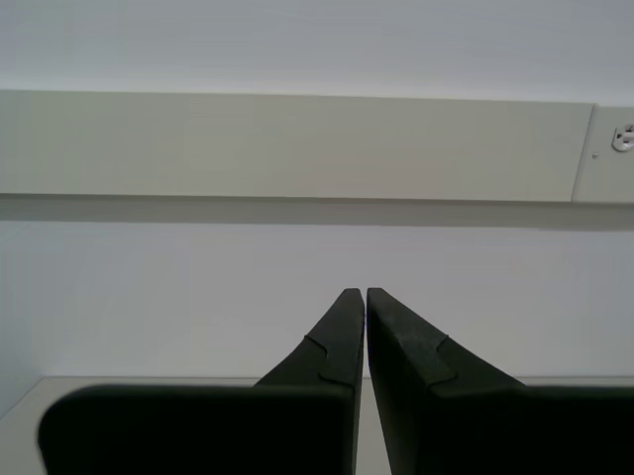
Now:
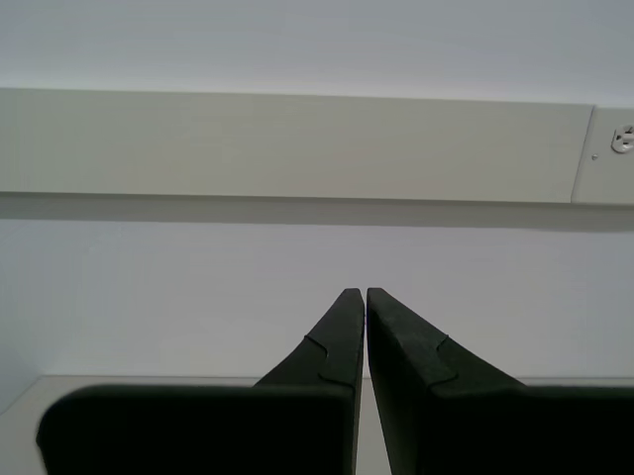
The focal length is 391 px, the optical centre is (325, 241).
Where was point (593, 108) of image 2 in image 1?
[594, 106]
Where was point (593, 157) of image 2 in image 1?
[594, 156]
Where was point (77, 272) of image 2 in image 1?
[78, 273]
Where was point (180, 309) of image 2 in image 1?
[181, 310]
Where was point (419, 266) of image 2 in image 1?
[420, 266]
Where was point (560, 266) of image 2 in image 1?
[561, 266]
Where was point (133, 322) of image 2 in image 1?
[133, 323]
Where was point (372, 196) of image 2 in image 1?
[373, 196]
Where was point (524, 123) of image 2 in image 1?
[524, 122]
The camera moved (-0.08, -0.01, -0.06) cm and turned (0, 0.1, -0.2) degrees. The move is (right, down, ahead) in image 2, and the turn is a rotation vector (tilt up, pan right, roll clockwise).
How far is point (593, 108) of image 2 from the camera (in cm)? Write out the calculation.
Same point in image 1: (594, 106)
Lens distortion: small
Without the rotation = (594, 106) rotated by (0, -0.1, 0.2) degrees = (593, 107)
Shift in y = 107 − 108 = -1 px, too small to triangulate
Depth by eye ≈ 49.0 cm
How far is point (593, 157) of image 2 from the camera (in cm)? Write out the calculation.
Same point in image 1: (594, 156)
Lens distortion: small
Without the rotation = (594, 156) rotated by (0, -0.1, 0.2) degrees = (593, 157)
Shift in x = 593 − 593 = 0 px, too small to triangulate
Depth by eye ≈ 51.0 cm
